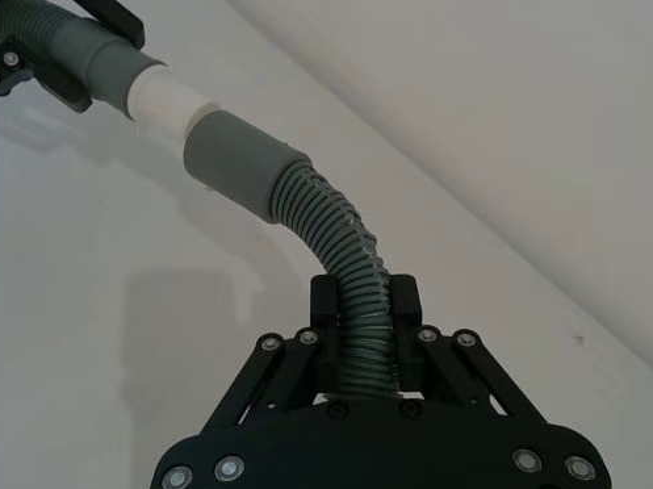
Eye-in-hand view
Prompt: What distance separates pixel 134,220 from the camera? Give it in centimeters. Roughly is fine.
Response: 30 centimetres or so.

Prompt: What's the z-distance of pixel 623,191 from the camera? Give it in centimeters. Roughly is fine.
Response: Estimated at 36 centimetres.

Prompt: Give me the range from the camera to pixel 585,377. Give it in centimeters. Roughly is fine.
Response: Somewhere near 35 centimetres.

Prompt: Who's closer to the camera, pixel 443,88 or pixel 47,462?
Response: Pretty sure it's pixel 47,462.

Prompt: Quick one: how much further out is pixel 619,377 than pixel 280,389? Give it in centimeters. Roughly is fine.
Response: About 23 centimetres further away.

Prompt: Between pixel 585,377 and pixel 134,220, what's the distance? Give it in centimeters. Roughly is fine.
Response: Somewhere around 31 centimetres.

